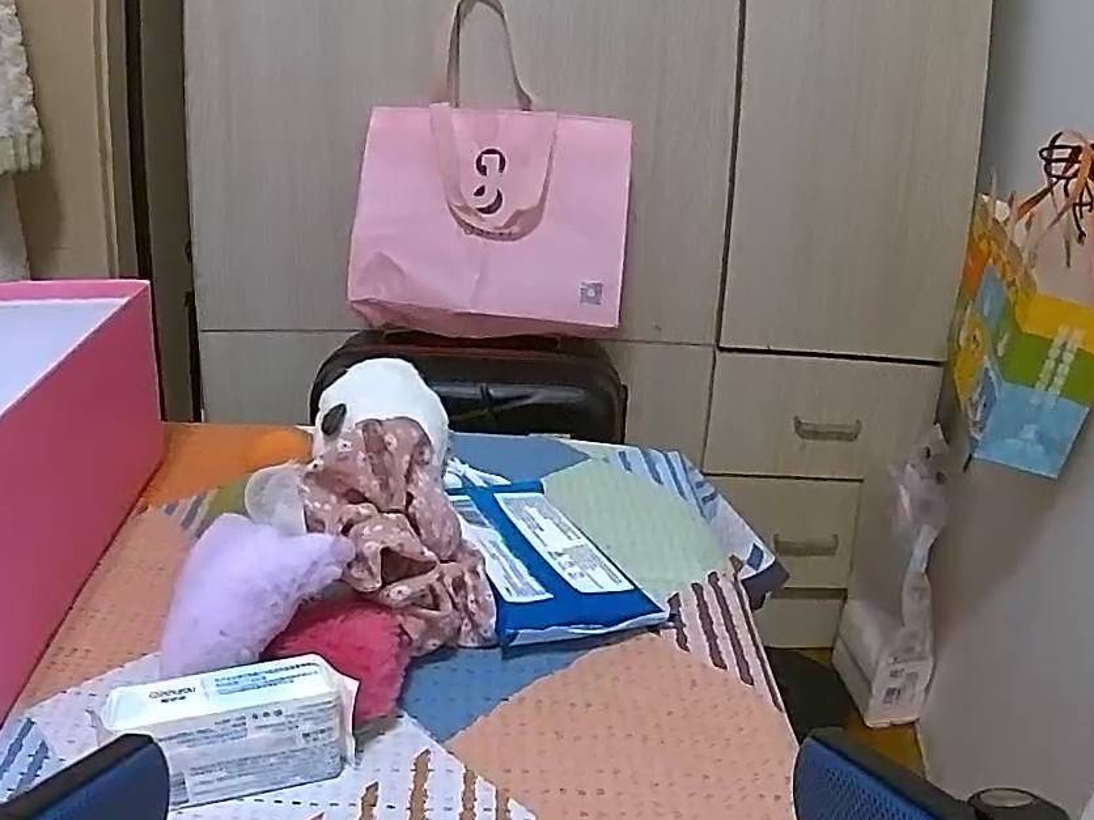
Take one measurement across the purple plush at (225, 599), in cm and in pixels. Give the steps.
True size ≈ 6.8 cm
Edge pixels: (160, 664), (290, 536)
Apparent size = sqrt((290 - 160)^2 + (664 - 536)^2) = 182 px
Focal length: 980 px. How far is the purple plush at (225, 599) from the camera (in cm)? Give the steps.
Depth = focal length * true size / apparent size = 980 * 6.8 / 182 = 36.6 cm
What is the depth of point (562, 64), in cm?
109.5
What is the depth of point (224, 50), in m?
1.10
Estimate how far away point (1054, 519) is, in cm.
93.0
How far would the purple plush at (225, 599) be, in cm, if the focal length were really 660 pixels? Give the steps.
Depth = focal length * true size / apparent size = 660 * 6.8 / 182 = 24.7 cm
